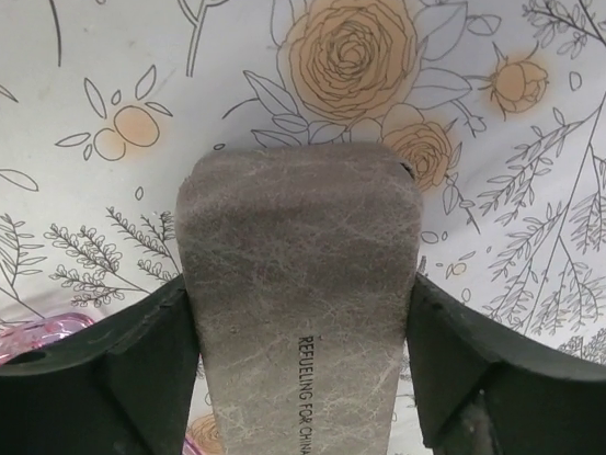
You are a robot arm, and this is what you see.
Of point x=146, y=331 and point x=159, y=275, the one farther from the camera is point x=159, y=275.
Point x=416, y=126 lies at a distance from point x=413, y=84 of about 1.4 cm.
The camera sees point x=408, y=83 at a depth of 12.9 cm.
